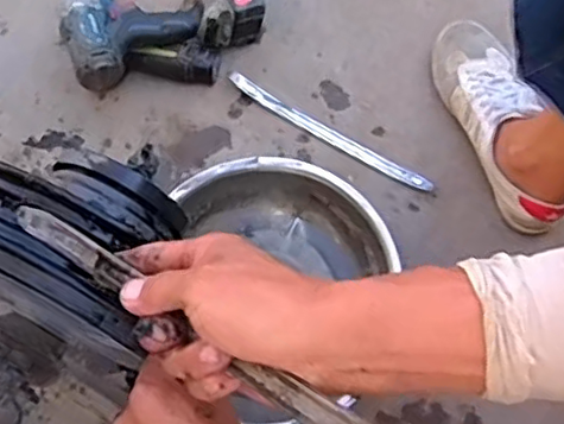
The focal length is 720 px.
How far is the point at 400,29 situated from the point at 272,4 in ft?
0.555

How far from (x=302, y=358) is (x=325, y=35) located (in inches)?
24.81

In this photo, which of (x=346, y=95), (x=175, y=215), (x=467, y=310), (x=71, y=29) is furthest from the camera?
(x=346, y=95)

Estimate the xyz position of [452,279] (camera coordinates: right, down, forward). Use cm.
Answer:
(8.5, 3.3, 36.4)

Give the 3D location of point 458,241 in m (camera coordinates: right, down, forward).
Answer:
(0.201, 0.033, 0.832)

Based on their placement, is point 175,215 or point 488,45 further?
point 488,45

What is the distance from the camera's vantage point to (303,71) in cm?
90.2

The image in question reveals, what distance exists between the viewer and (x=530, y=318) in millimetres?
348

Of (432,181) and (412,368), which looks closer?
(412,368)

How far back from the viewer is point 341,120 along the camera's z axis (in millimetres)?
883

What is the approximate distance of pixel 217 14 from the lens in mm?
842

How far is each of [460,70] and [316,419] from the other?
58.2 cm

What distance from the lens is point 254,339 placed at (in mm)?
366

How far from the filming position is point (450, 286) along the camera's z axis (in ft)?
1.191

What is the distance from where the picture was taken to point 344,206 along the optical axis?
77.7cm

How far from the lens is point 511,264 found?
369 mm

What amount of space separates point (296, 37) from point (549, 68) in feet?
1.179

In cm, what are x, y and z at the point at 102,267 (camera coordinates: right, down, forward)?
(-11.2, 3.4, 45.2)

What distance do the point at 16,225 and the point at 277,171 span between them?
0.346m

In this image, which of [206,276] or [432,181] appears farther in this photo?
[432,181]

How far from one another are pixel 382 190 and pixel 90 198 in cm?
40.4

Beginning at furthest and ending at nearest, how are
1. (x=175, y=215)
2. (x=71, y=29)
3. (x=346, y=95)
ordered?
(x=346, y=95)
(x=71, y=29)
(x=175, y=215)

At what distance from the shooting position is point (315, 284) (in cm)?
37.7
